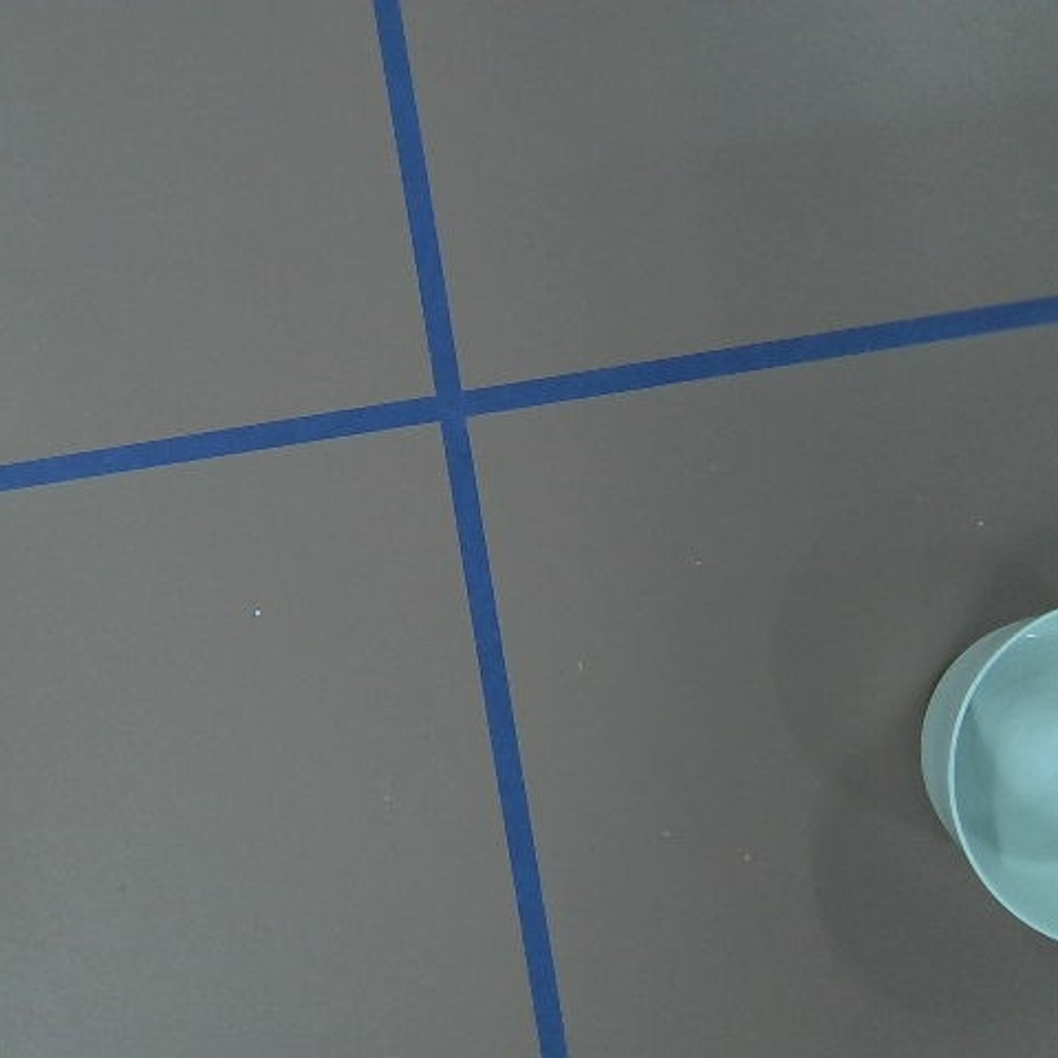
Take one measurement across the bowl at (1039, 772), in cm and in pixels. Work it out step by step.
Physical size ≈ 10.6 cm
Edges: (1012, 624), (1012, 913)
Apparent size = 913 − 624 = 289 px
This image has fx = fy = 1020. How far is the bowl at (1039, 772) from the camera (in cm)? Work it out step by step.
Depth = focal length × physical size ÷ apparent size = 1020 × 10.6 ÷ 289 = 37.4 cm
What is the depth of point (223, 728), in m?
0.40
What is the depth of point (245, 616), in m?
0.40
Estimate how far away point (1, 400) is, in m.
0.40
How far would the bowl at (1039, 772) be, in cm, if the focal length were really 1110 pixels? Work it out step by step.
Depth = focal length × physical size ÷ apparent size = 1110 × 10.6 ÷ 289 = 40.7 cm
